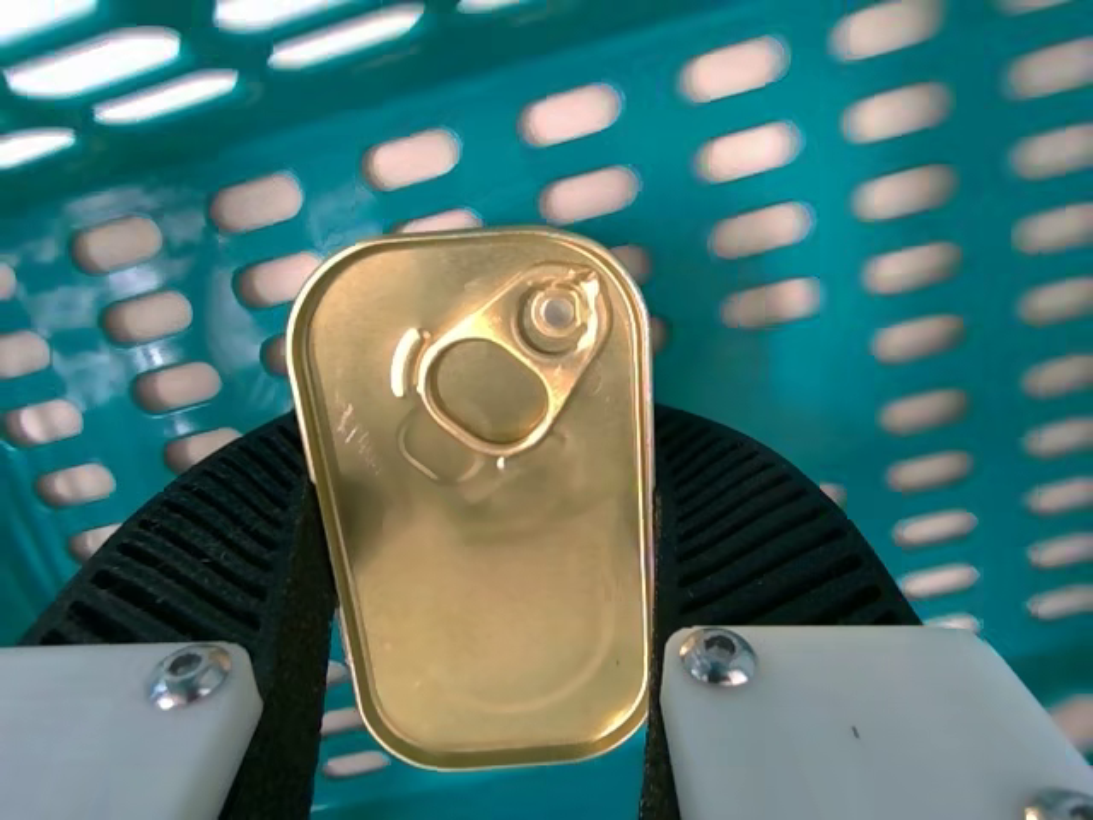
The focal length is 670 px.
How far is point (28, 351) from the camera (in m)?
0.17
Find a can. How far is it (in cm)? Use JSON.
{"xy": [468, 366], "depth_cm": 10.2}
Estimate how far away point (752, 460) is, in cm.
10.9
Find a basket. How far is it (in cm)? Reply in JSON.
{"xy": [837, 188], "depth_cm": 15.8}
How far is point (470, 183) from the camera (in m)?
0.15
